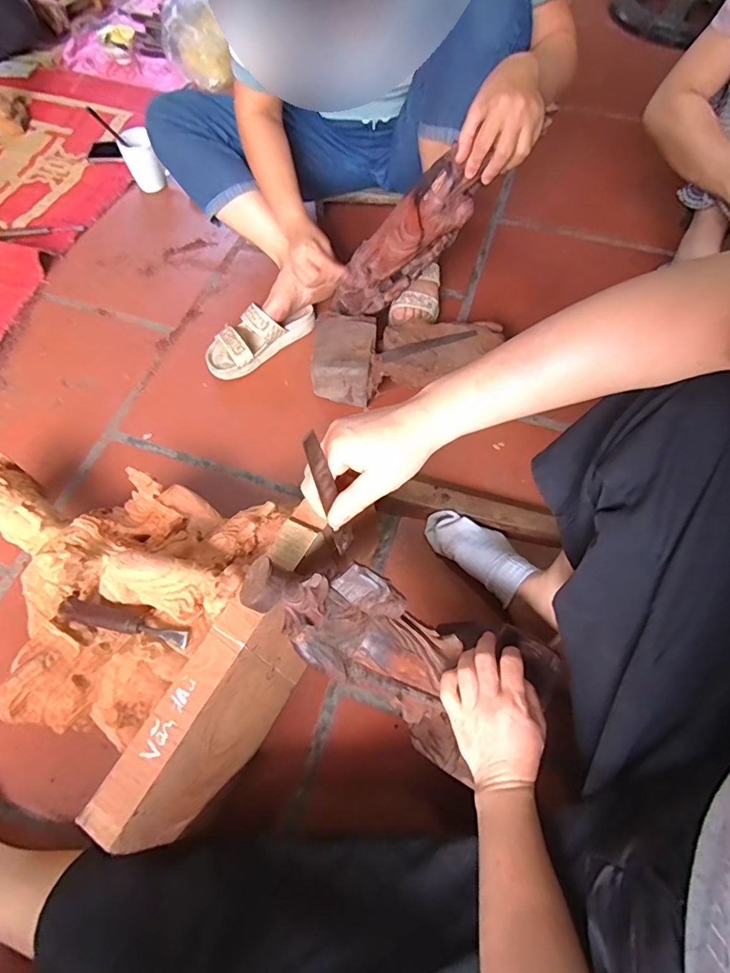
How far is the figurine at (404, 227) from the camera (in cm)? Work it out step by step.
Edge pixels: (462, 172), (338, 314)
Actual span ≈ 29.4 cm
Span in the image = √((462 - 338)² + (314 - 172)²) = 189 px
Focal length ≈ 480 px
Distance = focal length · actual span / span in the image = 480 · 29.4 / 189 = 74.7 cm
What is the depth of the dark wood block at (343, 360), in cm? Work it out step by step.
Edge pixels: (343, 315), (343, 404)
Actual span ≈ 15.6 cm
Span in the image = 404 - 315 = 89 px
Distance = focal length · actual span / span in the image = 480 · 15.6 / 89 = 84.1 cm
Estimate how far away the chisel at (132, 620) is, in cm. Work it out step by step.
Edge pixels: (61, 604), (189, 638)
Actual span ≈ 14.8 cm
Span in the image = √((189 - 61)² + (638 - 604)²) = 132 px
Distance = focal length · actual span / span in the image = 480 · 14.8 / 132 = 53.8 cm
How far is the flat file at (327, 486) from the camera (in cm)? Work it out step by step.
Edge pixels: (310, 432), (345, 553)
Actual span ≈ 10.3 cm
Span in the image = √((345 - 310)² + (553 - 432)²) = 126 px
Distance = focal length · actual span / span in the image = 480 · 10.3 / 126 = 39.2 cm
